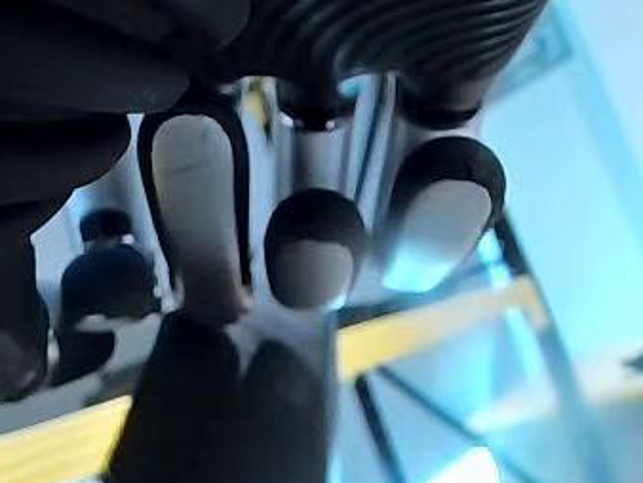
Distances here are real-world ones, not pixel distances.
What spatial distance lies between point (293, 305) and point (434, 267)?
0.028 metres

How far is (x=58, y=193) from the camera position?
65mm

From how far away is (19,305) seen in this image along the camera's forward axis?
0.245ft

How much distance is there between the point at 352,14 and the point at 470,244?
4.9 centimetres

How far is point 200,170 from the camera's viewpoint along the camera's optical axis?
0.331ft

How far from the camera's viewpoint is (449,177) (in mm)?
100

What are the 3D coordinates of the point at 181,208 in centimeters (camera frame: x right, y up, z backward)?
(-2.7, 0.6, -11.0)

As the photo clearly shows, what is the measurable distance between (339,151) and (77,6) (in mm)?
60

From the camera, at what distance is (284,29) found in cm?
8.0

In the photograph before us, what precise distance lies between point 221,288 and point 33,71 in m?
0.078

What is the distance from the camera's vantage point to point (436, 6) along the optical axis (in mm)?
79

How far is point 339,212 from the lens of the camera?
10.4cm

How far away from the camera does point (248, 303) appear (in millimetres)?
133

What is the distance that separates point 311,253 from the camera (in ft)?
0.335

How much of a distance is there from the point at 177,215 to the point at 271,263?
22 mm

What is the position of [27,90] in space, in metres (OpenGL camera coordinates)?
(-0.027, 0.014, -0.053)

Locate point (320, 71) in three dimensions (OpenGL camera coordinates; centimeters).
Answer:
(0.0, 2.5, -9.0)

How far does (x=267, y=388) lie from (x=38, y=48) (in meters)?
0.087
